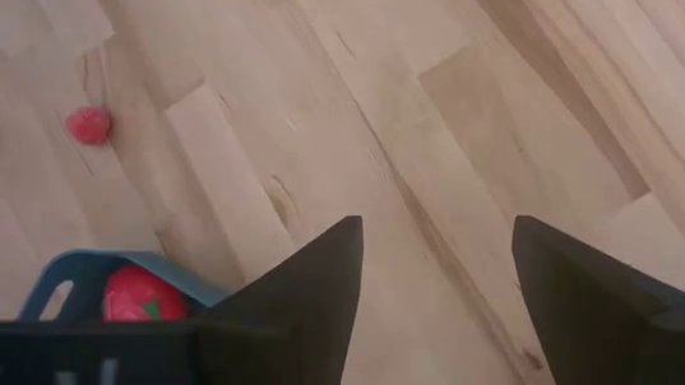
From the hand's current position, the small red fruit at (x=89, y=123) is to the left.
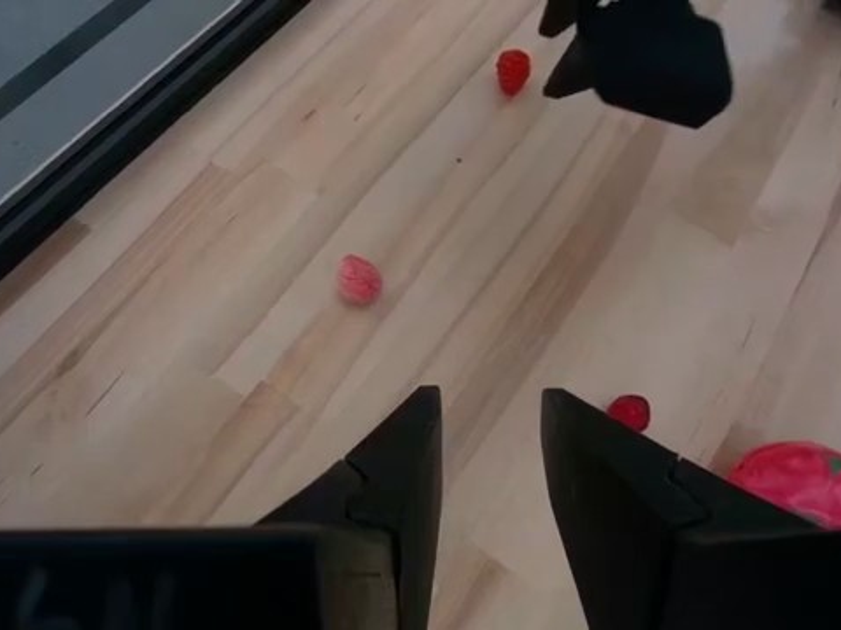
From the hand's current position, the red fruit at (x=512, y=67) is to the right.
